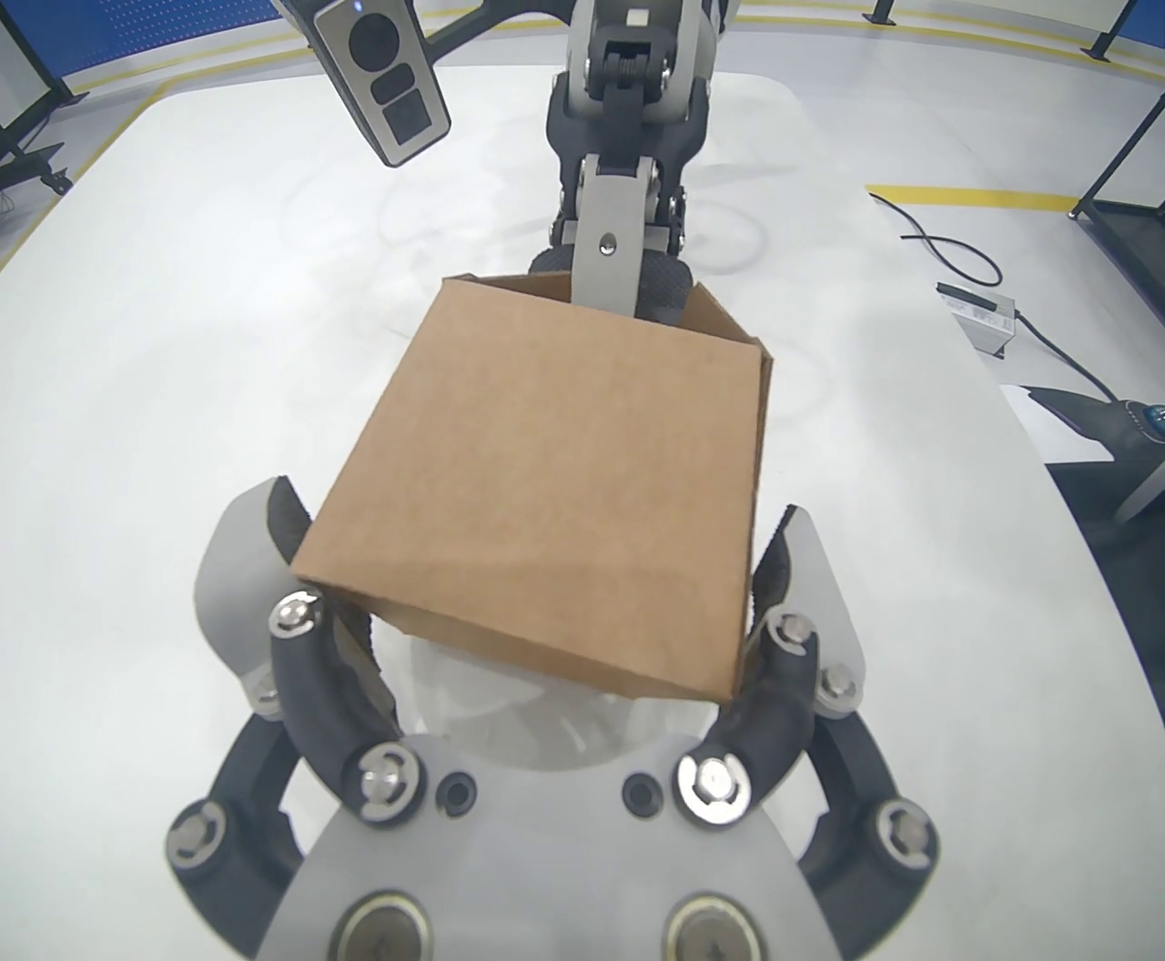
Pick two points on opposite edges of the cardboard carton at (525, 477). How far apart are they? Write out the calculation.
Actual size ≈ 8.5 cm
Endpoints: (348, 460), (754, 500)
Size in pixels = √((754 - 348)² + (500 - 460)²) = 408 px
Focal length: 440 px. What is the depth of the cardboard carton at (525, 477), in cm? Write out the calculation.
Depth = focal length × actual size / size in pixels = 440 × 8.5 / 408 = 9.2 cm
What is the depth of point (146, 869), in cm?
11.4
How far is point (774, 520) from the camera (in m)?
0.17
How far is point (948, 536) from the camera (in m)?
0.17
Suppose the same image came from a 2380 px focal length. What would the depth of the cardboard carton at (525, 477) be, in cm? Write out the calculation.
Depth = focal length × actual size / size in pixels = 2380 × 8.5 / 408 = 49.6 cm
